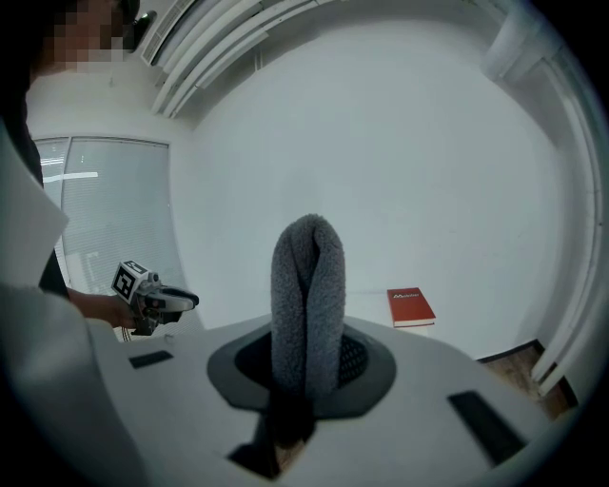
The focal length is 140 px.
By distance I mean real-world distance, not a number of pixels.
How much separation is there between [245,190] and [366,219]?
870 mm

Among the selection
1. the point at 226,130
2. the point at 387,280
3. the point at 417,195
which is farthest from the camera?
the point at 226,130

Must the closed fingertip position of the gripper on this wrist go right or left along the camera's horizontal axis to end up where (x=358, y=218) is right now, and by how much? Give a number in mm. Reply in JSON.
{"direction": "right", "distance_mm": 288}

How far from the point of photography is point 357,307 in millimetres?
657

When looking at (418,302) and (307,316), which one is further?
(418,302)

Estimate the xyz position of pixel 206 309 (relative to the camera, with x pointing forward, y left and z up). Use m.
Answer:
(1.332, 1.086, -0.761)

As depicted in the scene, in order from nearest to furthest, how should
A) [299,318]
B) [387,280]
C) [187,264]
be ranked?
[299,318], [387,280], [187,264]

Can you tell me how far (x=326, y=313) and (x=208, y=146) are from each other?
1763 mm

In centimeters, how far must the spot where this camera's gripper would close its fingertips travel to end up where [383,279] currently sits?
76.4

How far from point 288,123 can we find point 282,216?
62.4 centimetres

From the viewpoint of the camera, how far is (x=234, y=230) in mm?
1113

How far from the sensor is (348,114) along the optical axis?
0.625 m

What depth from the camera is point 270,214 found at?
3.079 feet

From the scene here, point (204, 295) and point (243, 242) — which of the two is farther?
point (204, 295)

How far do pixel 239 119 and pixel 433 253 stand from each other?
5.446 feet

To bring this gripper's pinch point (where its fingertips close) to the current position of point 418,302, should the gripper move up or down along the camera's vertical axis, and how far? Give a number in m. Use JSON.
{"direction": "down", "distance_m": 0.222}

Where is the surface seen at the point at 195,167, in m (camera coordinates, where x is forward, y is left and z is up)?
(1.274, 1.216, 0.822)

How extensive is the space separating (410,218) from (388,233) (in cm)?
13.3

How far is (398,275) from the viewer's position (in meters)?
0.674

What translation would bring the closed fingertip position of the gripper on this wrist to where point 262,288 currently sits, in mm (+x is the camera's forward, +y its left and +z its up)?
(947, 320, -313)

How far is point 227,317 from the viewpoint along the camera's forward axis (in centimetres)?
134.3

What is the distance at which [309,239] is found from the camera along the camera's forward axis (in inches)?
2.76

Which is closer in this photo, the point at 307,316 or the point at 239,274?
the point at 307,316

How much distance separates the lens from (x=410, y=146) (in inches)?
21.11

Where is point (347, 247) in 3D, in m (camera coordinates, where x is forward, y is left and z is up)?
(0.773, -0.239, -0.036)

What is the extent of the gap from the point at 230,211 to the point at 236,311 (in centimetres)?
97.6

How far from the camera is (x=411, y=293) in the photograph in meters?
0.594
